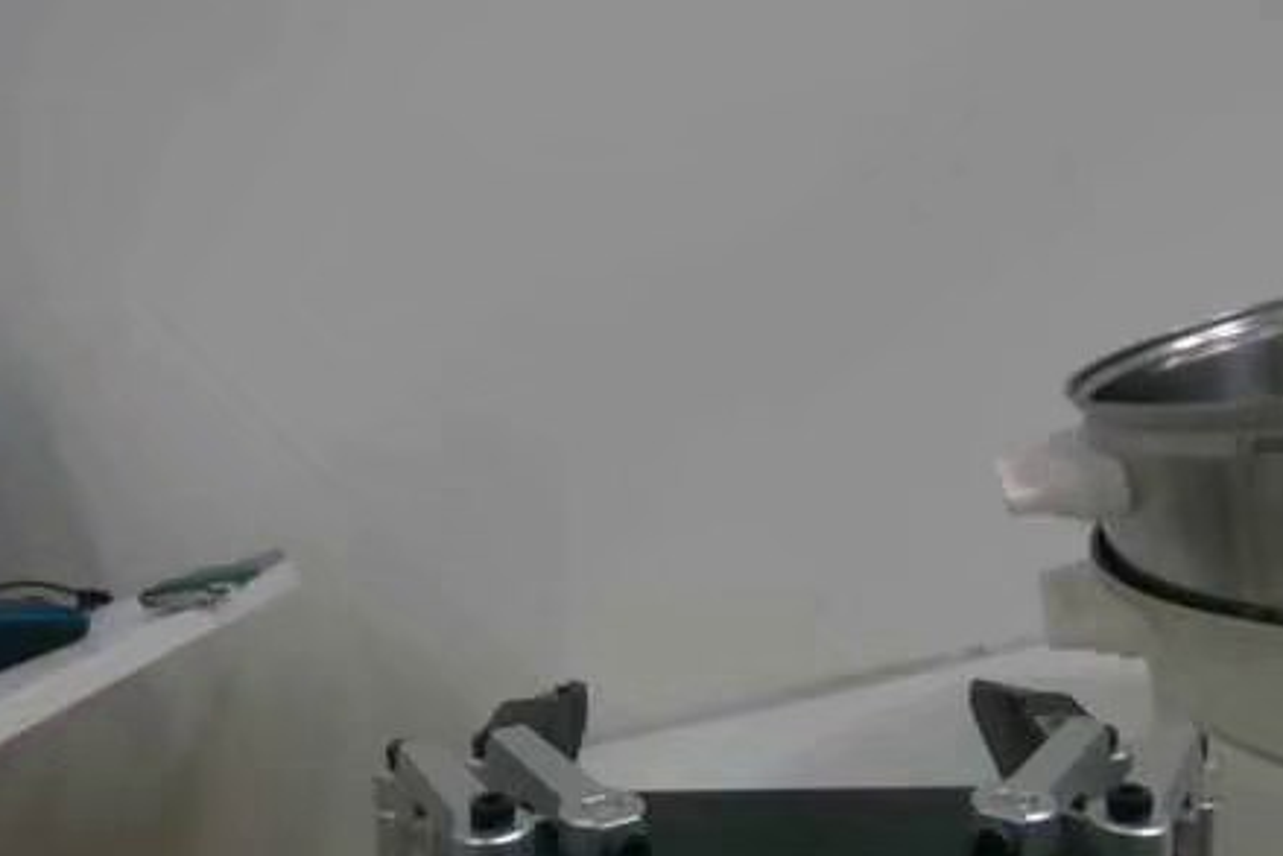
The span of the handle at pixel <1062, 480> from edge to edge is 2.0 inches.
